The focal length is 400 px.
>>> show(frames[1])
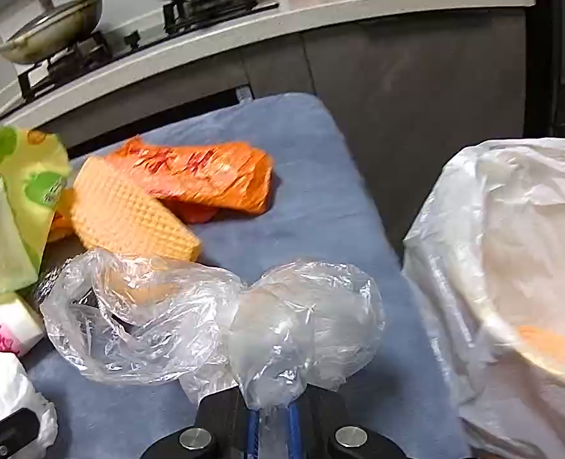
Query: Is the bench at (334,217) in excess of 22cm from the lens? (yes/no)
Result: yes
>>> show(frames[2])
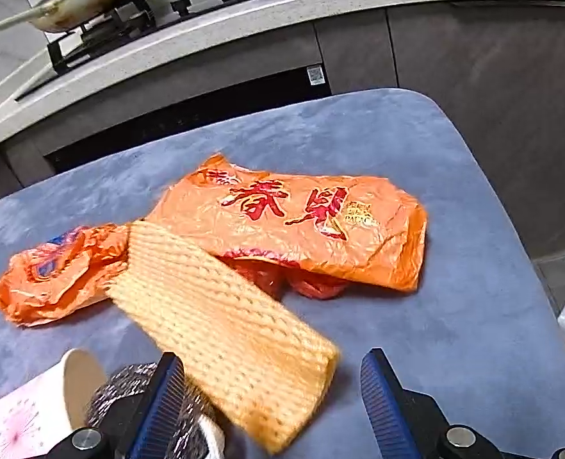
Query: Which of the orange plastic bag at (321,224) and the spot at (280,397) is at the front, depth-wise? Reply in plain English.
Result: Measured from the camera, the closer of the orange plastic bag at (321,224) and the spot at (280,397) is the spot at (280,397).
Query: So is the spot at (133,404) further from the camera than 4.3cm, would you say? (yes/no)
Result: yes
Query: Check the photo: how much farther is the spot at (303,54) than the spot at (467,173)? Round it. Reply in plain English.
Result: The extra depth of the spot at (303,54) over the spot at (467,173) is 35cm.
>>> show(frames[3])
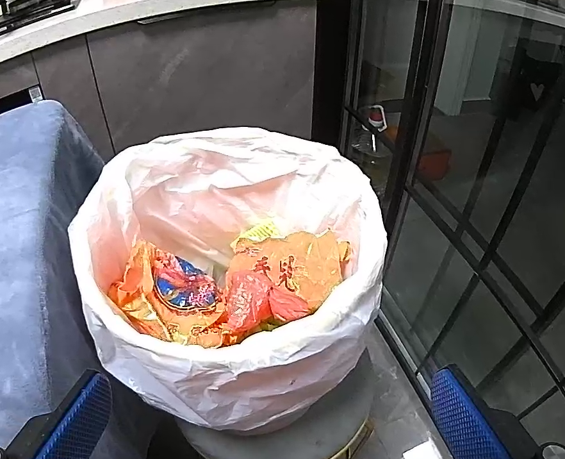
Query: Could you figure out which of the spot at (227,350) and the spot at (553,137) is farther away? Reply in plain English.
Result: Of the spot at (227,350) and the spot at (553,137), the more remote from the camera is the spot at (553,137).
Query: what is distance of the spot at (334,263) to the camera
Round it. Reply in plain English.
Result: Looking through the camera, the spot at (334,263) is about 35cm away.
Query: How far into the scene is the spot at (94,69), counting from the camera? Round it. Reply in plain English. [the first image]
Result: From the lens, the spot at (94,69) is about 76cm away.
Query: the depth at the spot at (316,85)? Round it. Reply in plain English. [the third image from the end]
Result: The spot at (316,85) is at a depth of 76cm.
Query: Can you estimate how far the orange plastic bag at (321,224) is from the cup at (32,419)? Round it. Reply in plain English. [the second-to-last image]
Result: Measured in 3D, the distance from the cup at (32,419) to the orange plastic bag at (321,224) is 17cm.
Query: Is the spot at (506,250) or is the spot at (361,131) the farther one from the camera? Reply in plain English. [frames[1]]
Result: Looking at the spot at (506,250) and the spot at (361,131), the one further back is the spot at (361,131).
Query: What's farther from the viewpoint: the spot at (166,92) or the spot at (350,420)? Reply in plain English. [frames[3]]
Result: Measured from the camera, the farther of the spot at (166,92) and the spot at (350,420) is the spot at (166,92).
